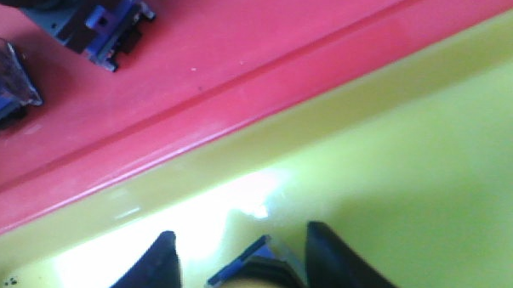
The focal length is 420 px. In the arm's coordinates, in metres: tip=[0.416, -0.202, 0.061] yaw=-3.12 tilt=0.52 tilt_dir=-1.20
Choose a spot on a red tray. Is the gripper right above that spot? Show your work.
Red tray: pixel (256, 31)
Spot straight below the gripper: (248, 259)
Error right in the picture ~ -0.002 m
Error up in the picture ~ 0.082 m
Picture right, in the arm's axes = (cos(yaw), sin(yaw)) = (cos(-3.12), sin(-3.12)) = (-1.000, -0.022)
Picture up, in the arm's axes = (-sin(yaw), cos(yaw)) = (0.022, -1.000)
Move = error right * picture right + error up * picture up = -0.002 * (-1.000, -0.022) + 0.082 * (0.022, -1.000) = (0.004, -0.082) m
Goal = tip + move = (0.416, -0.202) + (0.004, -0.082) = (0.420, -0.284) m
Length of the move = sqrt(0.004**2 + (-0.082)**2) = 0.082 m
Lined up (within 0.02 m)? 0.082 >= 0.02, so no
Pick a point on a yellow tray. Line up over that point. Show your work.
Yellow tray: pixel (396, 158)
Spot straight below the gripper: (248, 259)
Error right in the picture ~ 0.048 m
Error up in the picture ~ 0.030 m
Picture right, in the arm's axes = (cos(yaw), sin(yaw)) = (cos(-3.12), sin(-3.12)) = (-1.000, -0.022)
Picture up, in the arm's axes = (-sin(yaw), cos(yaw)) = (0.022, -1.000)
Move = error right * picture right + error up * picture up = 0.048 * (-1.000, -0.022) + 0.030 * (0.022, -1.000) = (-0.047, -0.031) m
Goal = tip + move = (0.416, -0.202) + (-0.047, -0.031) = (0.369, -0.233) m
Length of the move = sqrt((-0.047)**2 + (-0.031)**2) = 0.056 m
Lined up already (within 0.02 m)? 0.056 >= 0.02, so no
